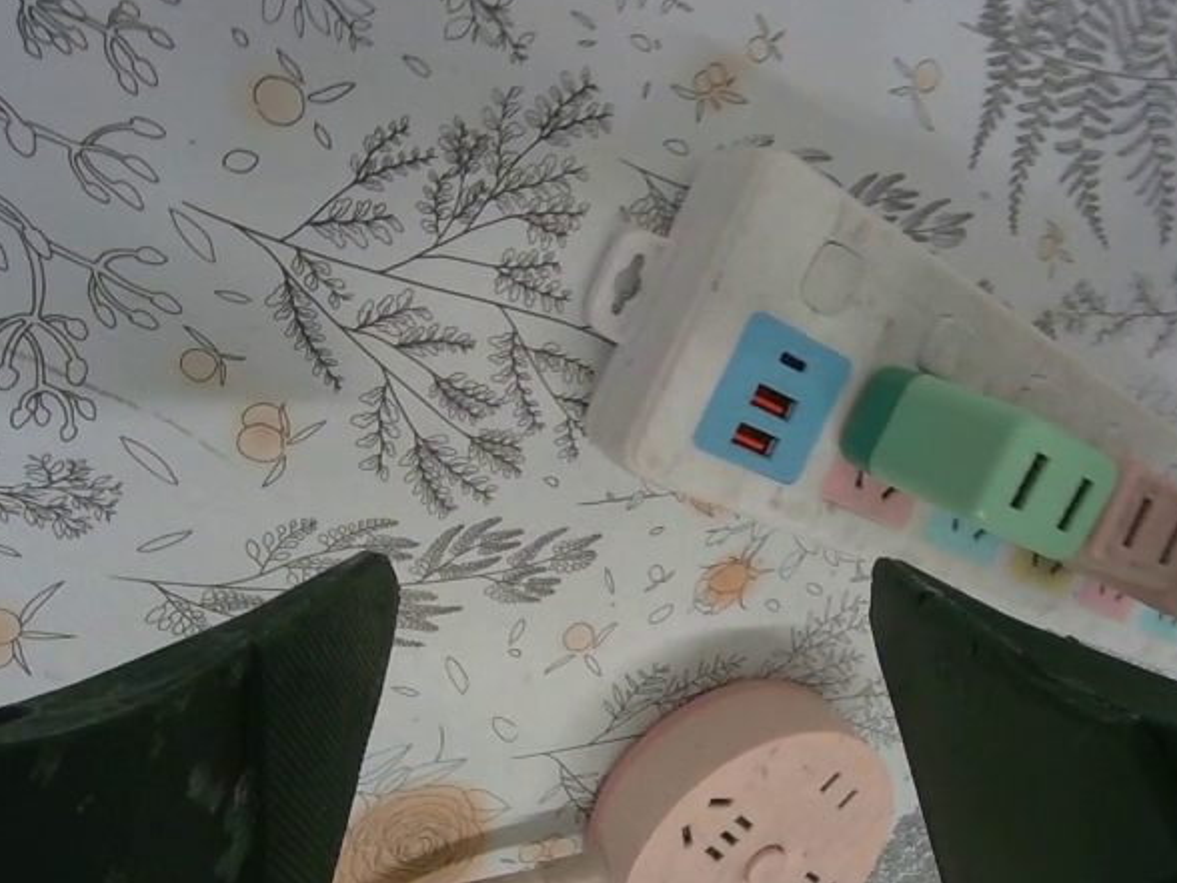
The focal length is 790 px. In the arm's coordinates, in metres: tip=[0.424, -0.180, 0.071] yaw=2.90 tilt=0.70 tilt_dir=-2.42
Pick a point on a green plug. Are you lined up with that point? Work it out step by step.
Green plug: pixel (975, 455)
Going straight down, the gripper lands at: (531, 480)
Gap right in the image ~ 0.073 m
Gap up in the image ~ 0.017 m
Image right, in the arm's axes = (cos(yaw), sin(yaw)) = (cos(2.90), sin(2.90)) = (-0.971, 0.239)
Image up, in the arm's axes = (-sin(yaw), cos(yaw)) = (-0.239, -0.971)
Move = gap right * image right + gap up * image up = 0.073 * (-0.971, 0.239) + 0.017 * (-0.239, -0.971) = (-0.075, 0.001) m
New position = tip + move = (0.424, -0.180) + (-0.075, 0.001) = (0.349, -0.179) m
Length of the move = sqrt((-0.075)**2 + 0.001**2) = 0.075 m
Lined up (within 0.02 m)? 0.075 >= 0.02, so no
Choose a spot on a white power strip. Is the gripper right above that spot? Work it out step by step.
White power strip: pixel (771, 245)
Going straight down, the gripper lands at: (531, 480)
Gap right in the image ~ 0.047 m
Gap up in the image ~ 0.058 m
Image right, in the arm's axes = (cos(yaw), sin(yaw)) = (cos(2.90), sin(2.90)) = (-0.971, 0.239)
Image up, in the arm's axes = (-sin(yaw), cos(yaw)) = (-0.239, -0.971)
Move = gap right * image right + gap up * image up = 0.047 * (-0.971, 0.239) + 0.058 * (-0.239, -0.971) = (-0.059, -0.045) m
New position = tip + move = (0.424, -0.180) + (-0.059, -0.045) = (0.365, -0.225) m
Length of the move = sqrt((-0.059)**2 + (-0.045)**2) = 0.074 m
Lined up (within 0.02 m)? 0.074 >= 0.02, so no
